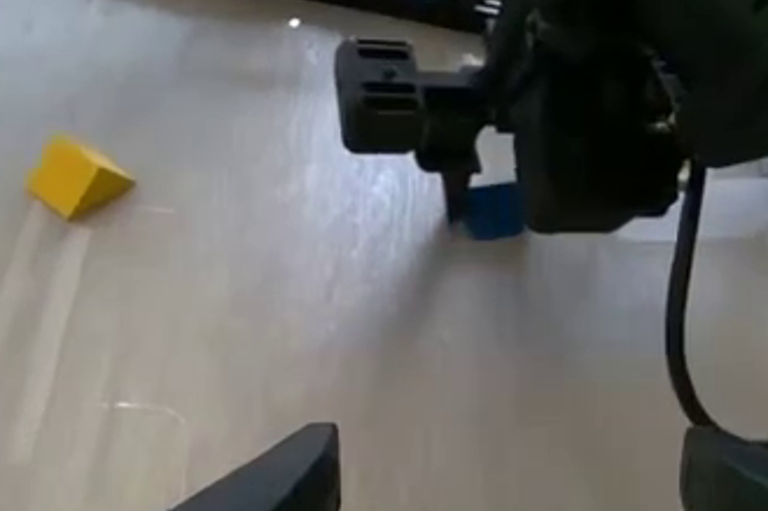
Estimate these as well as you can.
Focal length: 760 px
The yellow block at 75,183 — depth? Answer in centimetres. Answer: Maybe 34.3 centimetres.
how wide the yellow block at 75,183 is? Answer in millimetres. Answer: 35 millimetres wide.
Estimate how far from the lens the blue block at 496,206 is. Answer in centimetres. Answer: 40.3 centimetres or so.
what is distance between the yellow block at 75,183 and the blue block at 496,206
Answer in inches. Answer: approx 8.1 inches
